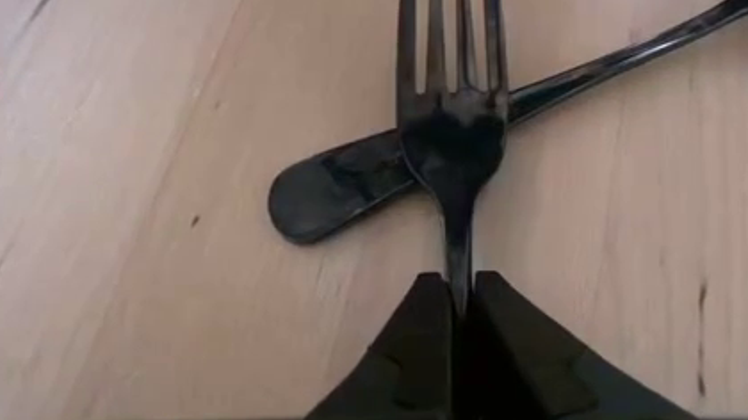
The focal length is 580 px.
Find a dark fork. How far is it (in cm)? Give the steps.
Position in the image: (451, 121)
Endpoints: (398, 111), (506, 111)
Apparent span = 506 − 398 = 108 px
Real span ≈ 2.1 cm
Distance from the camera = focal length × real span ÷ apparent span = 580 × 2.1 ÷ 108 = 11.3 cm
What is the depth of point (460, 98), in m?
0.11
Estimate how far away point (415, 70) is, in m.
0.12
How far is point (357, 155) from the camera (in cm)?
11.5
